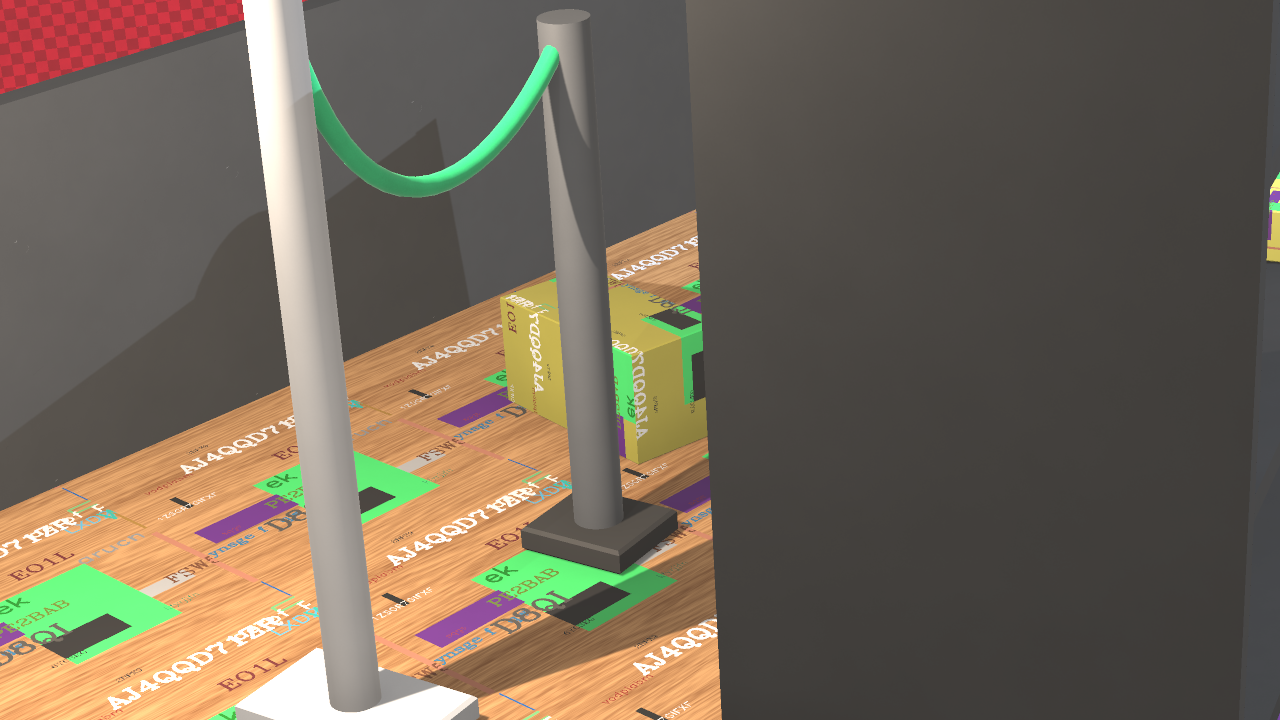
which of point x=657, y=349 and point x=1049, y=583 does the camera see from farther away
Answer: Point x=657, y=349
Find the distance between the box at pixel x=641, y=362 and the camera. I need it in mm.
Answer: Approximately 1485 millimeters
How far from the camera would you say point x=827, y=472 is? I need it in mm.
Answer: Approximately 1135 millimeters
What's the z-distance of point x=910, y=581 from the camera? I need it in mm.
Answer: Approximately 1140 millimeters
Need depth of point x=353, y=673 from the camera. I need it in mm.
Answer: Approximately 1228 millimeters
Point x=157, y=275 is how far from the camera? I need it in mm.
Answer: Approximately 1632 millimeters
